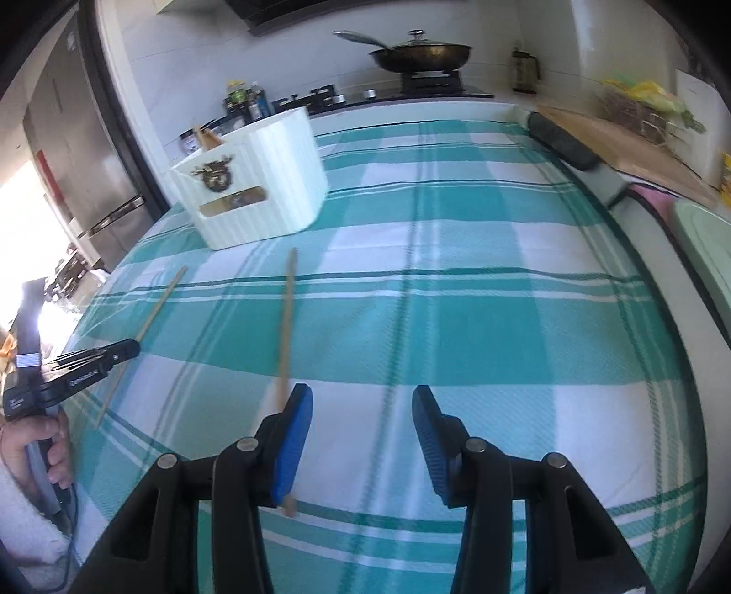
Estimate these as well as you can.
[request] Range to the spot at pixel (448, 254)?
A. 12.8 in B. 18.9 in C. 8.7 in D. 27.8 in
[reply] C. 8.7 in
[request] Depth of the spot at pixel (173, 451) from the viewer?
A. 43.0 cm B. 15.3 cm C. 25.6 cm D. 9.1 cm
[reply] B. 15.3 cm
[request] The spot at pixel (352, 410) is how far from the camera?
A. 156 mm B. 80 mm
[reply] A. 156 mm
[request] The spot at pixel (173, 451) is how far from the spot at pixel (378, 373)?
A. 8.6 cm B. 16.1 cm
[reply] B. 16.1 cm
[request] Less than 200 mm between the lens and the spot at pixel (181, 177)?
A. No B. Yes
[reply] A. No
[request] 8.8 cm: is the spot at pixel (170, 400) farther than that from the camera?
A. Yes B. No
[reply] A. Yes
